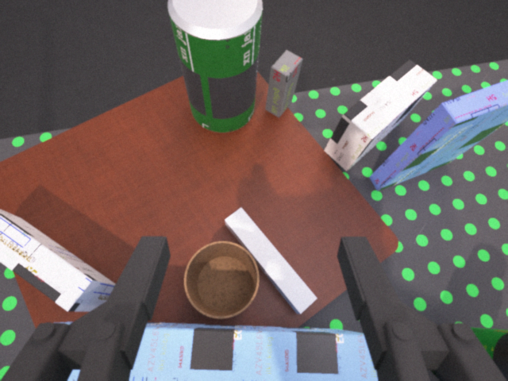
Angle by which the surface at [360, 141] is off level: 90°
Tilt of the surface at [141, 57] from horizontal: 0°
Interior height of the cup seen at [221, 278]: 4 centimetres
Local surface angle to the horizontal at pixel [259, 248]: 0°
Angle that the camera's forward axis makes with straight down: 22°
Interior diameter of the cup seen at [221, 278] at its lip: 5 centimetres
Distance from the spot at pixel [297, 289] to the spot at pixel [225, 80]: 17 centimetres
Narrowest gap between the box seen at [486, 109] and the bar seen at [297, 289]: 12 centimetres
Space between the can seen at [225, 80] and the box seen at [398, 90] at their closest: 8 centimetres
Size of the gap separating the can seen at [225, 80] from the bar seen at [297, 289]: 8 centimetres
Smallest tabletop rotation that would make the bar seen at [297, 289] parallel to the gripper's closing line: 51°
